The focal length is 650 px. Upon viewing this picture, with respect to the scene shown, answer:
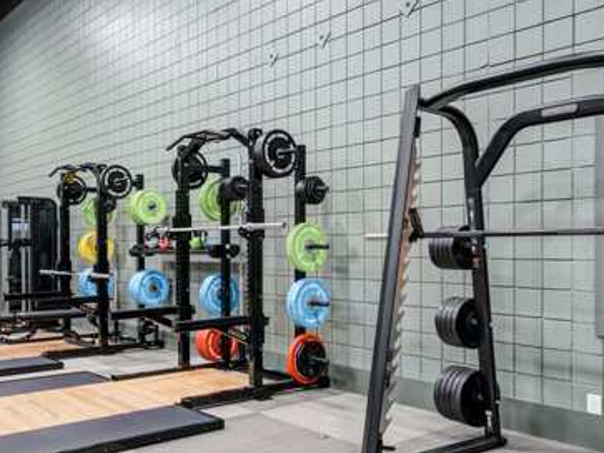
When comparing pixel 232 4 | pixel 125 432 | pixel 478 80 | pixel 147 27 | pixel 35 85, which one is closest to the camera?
pixel 478 80

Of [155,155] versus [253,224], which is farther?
[155,155]

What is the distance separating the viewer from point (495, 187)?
12.4 feet

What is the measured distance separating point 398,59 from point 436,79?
0.36 metres

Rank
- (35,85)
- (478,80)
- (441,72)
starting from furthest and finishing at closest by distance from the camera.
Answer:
(35,85)
(441,72)
(478,80)

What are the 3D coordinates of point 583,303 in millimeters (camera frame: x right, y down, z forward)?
(1423, 397, 3360)

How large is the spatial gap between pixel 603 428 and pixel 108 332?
4926 millimetres

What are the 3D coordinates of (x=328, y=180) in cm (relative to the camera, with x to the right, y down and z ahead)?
(19, -33, 478)

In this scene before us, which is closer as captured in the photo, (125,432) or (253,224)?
(125,432)

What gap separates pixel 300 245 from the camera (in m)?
4.33

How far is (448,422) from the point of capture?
3725 mm

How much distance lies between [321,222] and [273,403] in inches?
56.1

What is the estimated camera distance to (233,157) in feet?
18.8

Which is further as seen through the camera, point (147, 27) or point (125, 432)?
point (147, 27)

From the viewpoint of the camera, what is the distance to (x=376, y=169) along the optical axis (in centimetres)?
445

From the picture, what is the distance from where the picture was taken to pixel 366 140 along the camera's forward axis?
178 inches

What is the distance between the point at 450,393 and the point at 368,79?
7.57 feet

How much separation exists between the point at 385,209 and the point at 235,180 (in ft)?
3.95

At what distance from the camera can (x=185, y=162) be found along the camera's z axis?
16.6 feet

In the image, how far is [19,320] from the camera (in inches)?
223

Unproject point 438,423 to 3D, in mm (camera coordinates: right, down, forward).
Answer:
(776, 1128, 3682)

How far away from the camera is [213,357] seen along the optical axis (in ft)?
16.9

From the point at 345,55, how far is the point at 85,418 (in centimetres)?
299
